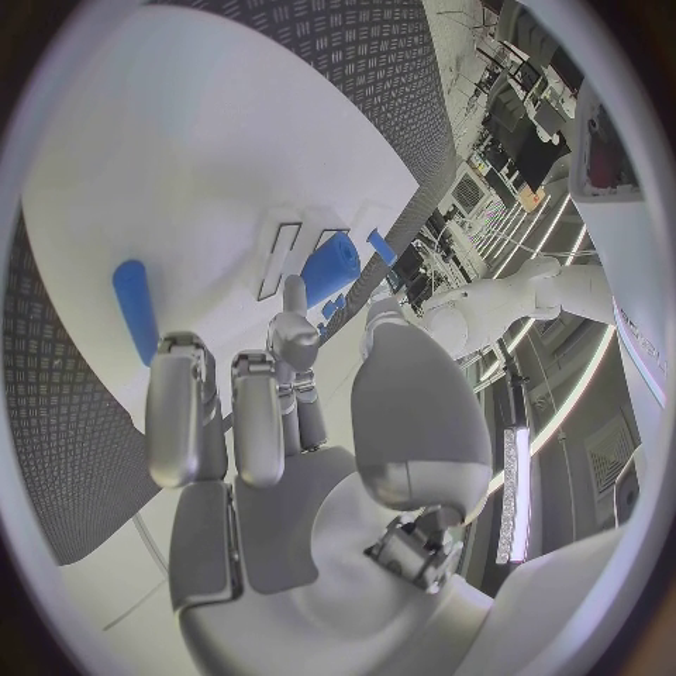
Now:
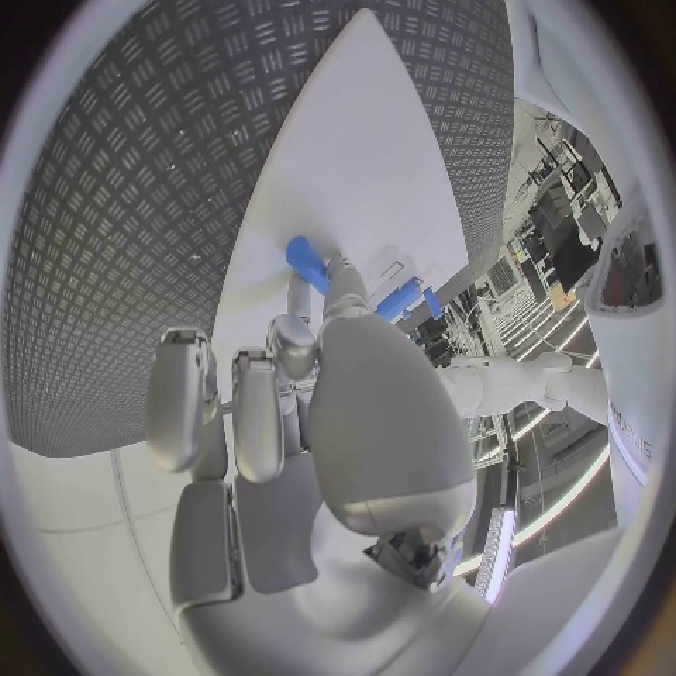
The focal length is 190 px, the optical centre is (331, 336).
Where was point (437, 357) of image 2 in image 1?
[419, 293]
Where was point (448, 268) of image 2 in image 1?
[392, 200]
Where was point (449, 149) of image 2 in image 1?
[294, 29]
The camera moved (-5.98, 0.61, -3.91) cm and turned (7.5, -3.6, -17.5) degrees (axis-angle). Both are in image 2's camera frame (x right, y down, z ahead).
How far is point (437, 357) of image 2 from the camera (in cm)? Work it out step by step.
Match in image 1: (419, 293)
Lens distortion: too large to triangulate
Depth by eye ≈ 176.2 cm
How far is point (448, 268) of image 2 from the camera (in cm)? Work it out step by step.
Match in image 1: (392, 200)
Lens distortion: too large to triangulate
Depth by eye ≈ 26.8 cm
